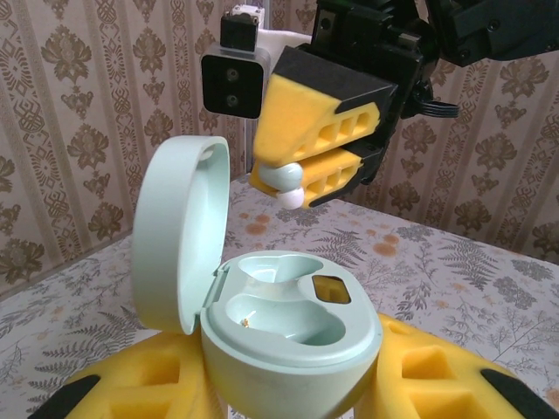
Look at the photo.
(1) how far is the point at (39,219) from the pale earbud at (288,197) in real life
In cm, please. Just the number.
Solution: 50.9
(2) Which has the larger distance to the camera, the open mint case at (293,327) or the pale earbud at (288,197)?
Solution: pale earbud
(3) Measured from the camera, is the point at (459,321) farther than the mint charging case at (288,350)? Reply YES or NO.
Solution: YES
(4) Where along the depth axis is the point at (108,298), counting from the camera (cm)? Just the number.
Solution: 46.9
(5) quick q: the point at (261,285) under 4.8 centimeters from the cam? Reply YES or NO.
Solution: NO
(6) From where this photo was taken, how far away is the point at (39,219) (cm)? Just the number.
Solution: 50.6
